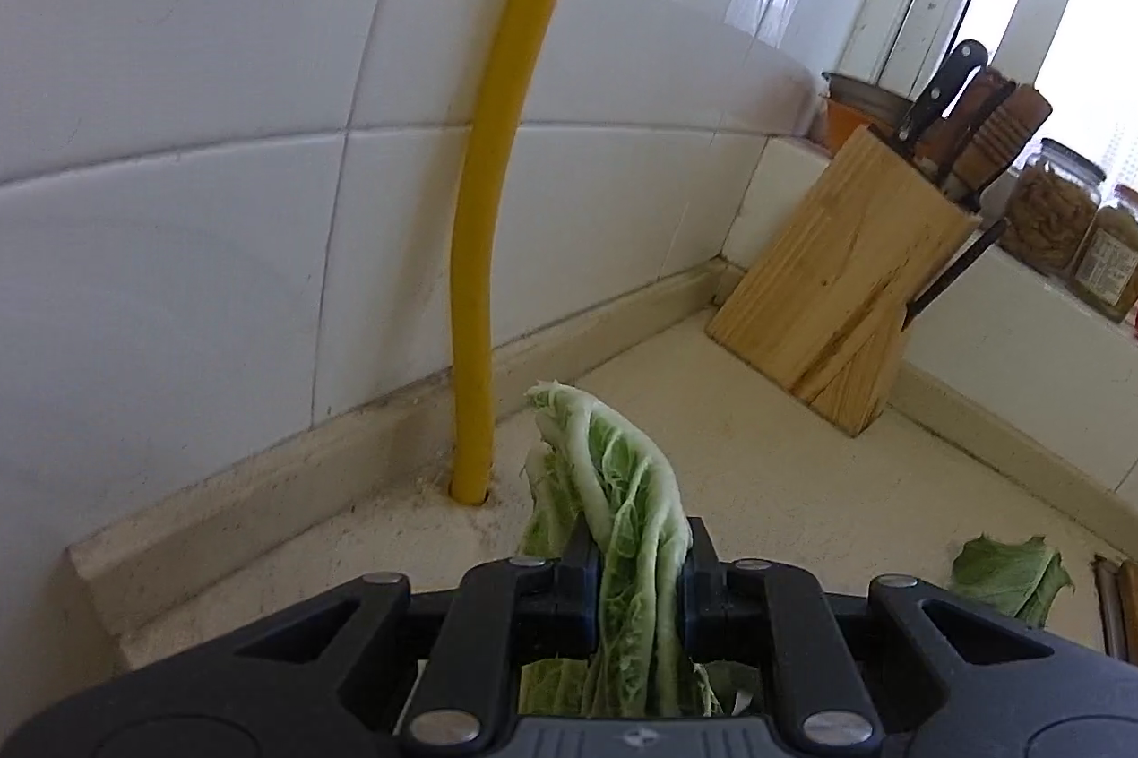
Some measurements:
1. Is the x-value of the wooden knife block near [858, 273] larger than that of the pale cabbage leaf near [625, 515] in the image?
yes
2. If every pixel's y is replaced by the image height minus y, which side of the wooden knife block near [858, 273] does the yellow hose near [500, 148] land on, left or right?
left
3. Using a depth slice that isolates whichever of the pale cabbage leaf near [625, 515] and the wooden knife block near [858, 273] is nearer, would the slice contain the wooden knife block near [858, 273]?
no
